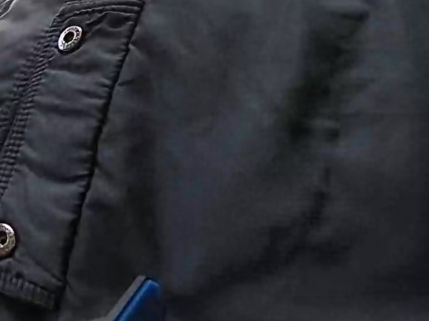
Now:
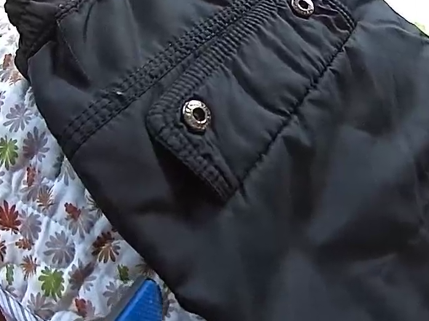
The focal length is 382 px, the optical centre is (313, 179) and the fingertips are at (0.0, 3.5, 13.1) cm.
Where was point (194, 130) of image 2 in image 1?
[1, 257]
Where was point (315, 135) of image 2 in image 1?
[120, 178]
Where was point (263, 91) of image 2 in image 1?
[54, 166]
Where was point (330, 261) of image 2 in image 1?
[204, 311]
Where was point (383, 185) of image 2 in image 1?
[236, 180]
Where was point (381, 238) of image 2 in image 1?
[262, 250]
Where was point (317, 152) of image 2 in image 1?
[135, 193]
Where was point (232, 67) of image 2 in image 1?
[25, 162]
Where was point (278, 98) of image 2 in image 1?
[69, 163]
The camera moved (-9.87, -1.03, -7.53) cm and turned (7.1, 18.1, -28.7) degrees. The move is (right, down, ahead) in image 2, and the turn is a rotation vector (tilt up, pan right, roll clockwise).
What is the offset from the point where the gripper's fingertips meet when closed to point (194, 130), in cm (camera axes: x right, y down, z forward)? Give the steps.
Match in image 1: (1, 257)
Lens distortion: too large to triangulate
Depth by eye ≈ 13.6 cm
Right of the camera ≈ -4.5 cm
Down from the camera ≈ -1.8 cm
Offset = (right, down, depth) − fingertips = (-4.5, -1.8, 13.6) − (0.0, 3.5, 13.1) = (-4.5, -5.3, 0.5) cm
Between the fingers? no
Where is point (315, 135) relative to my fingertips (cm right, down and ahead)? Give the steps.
Match in image 1: (120, 178)
Lens distortion: significant, but it mostly cancels in the depth
With the camera's turn undone = (120, 178) rotated by (-7.1, -18.1, 28.7) degrees = (-39, 80)
Shift in x = -39 − 315 = -354 px
Pixels from centre = -39 − 313 = -352 px
Depth = (focal length × move right − pixels from centre × move ahead) / shift = (382 × (-9.87) − (-352) × (-7.53)) / (-354) = (-3770.34 − 2650.56) / (-354) = -6420.9 / (-354) = 18.1 cm
Right of the camera = (x − centre x) × depth / focal length = (315 − 313) × 18.1 / 382 = 0.1 cm
Down from the camera = (y − centre y) × depth / focal length = (135 − 179) × 18.1 / 382 = -2.1 cm
Offset = (right, down, depth) − fingertips = (0.1, -2.1, 18.1) − (0.0, 3.5, 13.1) = (0.1, -5.6, 5.0) cm
Between the fingers? no
